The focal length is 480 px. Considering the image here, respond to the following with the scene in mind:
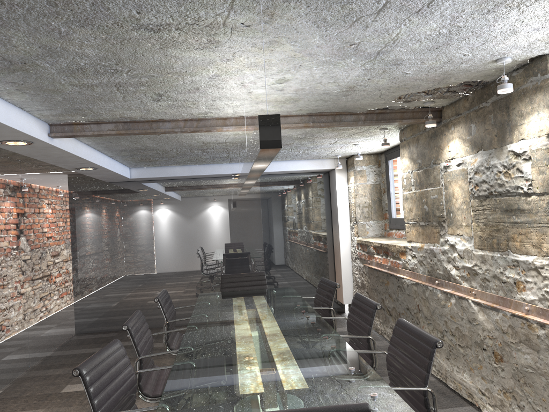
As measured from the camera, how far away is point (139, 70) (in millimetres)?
2298

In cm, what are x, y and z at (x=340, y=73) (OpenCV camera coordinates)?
(35, -71, 253)

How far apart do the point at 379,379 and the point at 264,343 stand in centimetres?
84

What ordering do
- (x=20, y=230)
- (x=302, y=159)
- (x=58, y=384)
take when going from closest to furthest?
(x=58, y=384) → (x=20, y=230) → (x=302, y=159)

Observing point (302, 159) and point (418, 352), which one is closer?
point (418, 352)

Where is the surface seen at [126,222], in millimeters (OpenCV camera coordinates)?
(-2017, 231, 6491)

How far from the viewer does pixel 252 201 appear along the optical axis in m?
6.67

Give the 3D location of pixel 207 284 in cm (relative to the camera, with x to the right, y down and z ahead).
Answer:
(-92, 108, 658)

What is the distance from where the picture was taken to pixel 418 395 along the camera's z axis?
6.81 feet

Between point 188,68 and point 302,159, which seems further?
point 302,159

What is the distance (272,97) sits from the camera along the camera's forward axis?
9.75ft

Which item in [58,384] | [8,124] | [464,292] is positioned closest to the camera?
[8,124]

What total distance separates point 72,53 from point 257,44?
2.59 ft

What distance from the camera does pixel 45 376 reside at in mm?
4585

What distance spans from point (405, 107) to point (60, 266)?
4647 mm

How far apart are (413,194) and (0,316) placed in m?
3.89

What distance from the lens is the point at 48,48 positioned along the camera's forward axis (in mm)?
1956

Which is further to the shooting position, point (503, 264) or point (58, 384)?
point (58, 384)

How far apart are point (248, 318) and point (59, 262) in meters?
3.63

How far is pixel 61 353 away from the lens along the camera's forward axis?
5.43m

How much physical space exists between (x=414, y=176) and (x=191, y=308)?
148 inches

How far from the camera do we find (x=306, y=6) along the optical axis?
171 cm

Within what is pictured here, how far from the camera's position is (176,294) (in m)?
6.53
